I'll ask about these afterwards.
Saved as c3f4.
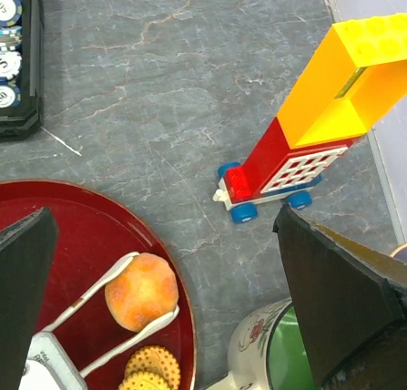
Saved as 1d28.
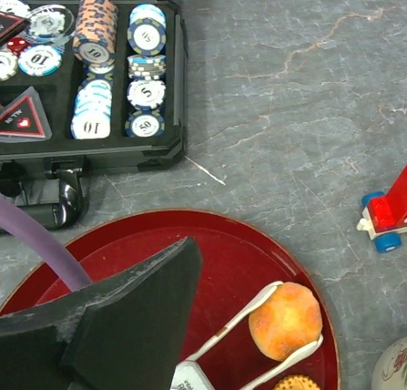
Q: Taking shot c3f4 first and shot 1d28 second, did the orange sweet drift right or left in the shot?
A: right
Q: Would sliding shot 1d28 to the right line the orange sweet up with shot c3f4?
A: no
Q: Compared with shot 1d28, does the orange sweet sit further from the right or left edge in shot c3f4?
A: right
